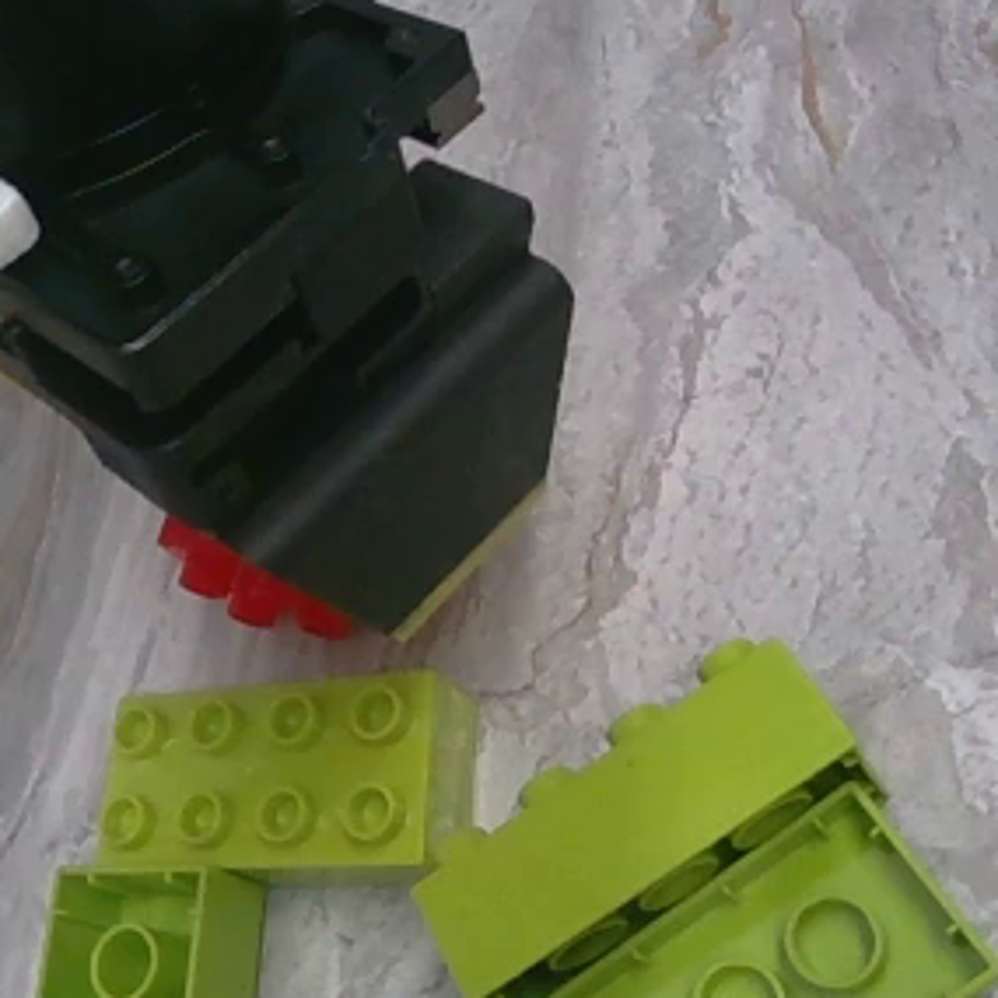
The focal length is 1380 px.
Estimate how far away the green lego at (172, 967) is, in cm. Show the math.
True size ≈ 3.6 cm
Endpoints: (44, 958), (257, 973)
Apparent size = √((257 - 44)² + (973 - 958)²) = 214 px
Distance from the camera = focal length · true size / apparent size = 1380 · 3.6 / 214 = 23.2 cm
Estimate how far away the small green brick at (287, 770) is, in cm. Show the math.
True size ≈ 3.2 cm
Endpoints: (287, 688), (287, 880)
Apparent size = 880 - 688 = 192 px
Distance from the camera = focal length · true size / apparent size = 1380 · 3.2 / 192 = 23.0 cm
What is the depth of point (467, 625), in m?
0.25
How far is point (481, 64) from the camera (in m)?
0.30
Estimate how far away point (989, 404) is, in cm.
22.0
